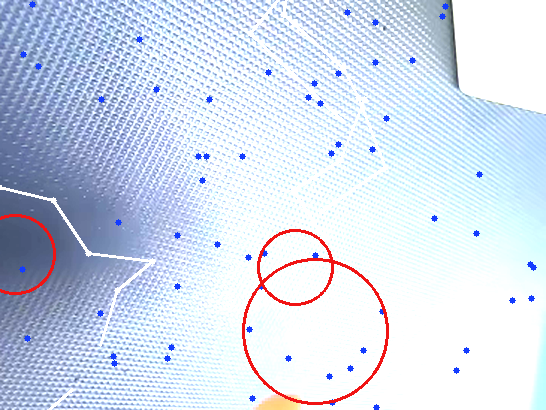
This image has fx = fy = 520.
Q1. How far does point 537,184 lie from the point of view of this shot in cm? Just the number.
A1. 22.9

